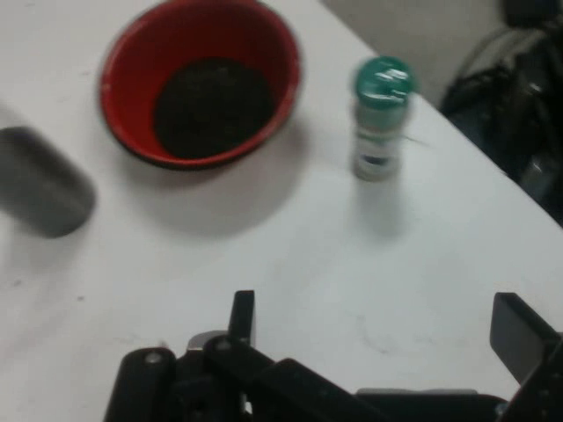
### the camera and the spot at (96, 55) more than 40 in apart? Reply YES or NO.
NO

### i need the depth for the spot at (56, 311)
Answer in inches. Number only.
15.9

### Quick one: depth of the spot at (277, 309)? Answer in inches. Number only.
15.1

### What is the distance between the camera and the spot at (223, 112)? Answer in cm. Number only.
43.1

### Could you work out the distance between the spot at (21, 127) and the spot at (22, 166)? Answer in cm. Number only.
2.8

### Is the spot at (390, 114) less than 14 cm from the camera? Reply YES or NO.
NO

